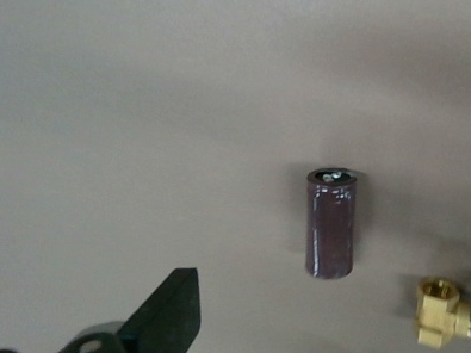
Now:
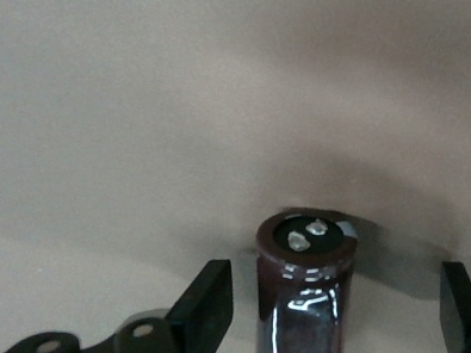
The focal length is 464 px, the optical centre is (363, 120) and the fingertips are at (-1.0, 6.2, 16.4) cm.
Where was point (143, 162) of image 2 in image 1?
[243, 147]
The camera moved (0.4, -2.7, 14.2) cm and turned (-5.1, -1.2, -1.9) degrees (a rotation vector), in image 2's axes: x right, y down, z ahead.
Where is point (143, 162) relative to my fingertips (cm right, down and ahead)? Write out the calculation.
In image 1: (243, 147)
Lens distortion: small
Corrected for the turn = (243, 147) rotated by (5.1, 1.2, 1.9) degrees = (253, 102)
Parallax in x = 253 - 143 = 110 px
Pixels from centre = 253 - 363 = -110 px
Depth = (focal length * move right - pixels from centre * move ahead) / parallax = (464 * 0.4 - (-110) * 14.2) / 110 = (185.6 - (-1562)) / 110 = 1747.6 / 110 = 15.9 cm
Right of the camera = (x - centre x) * depth / focal length = (143 - 363) * 15.9 / 464 = -7.5 cm
Down from the camera = (y - centre y) * depth / focal length = (162 - 120) * 15.9 / 464 = 1.4 cm
From the fingertips = (right, down, depth) - fingertips = (-7.5, 1.4, 15.9) - (-1.0, 6.2, 16.4) = (-6.5, -4.8, -0.5) cm
Between the fingers? no
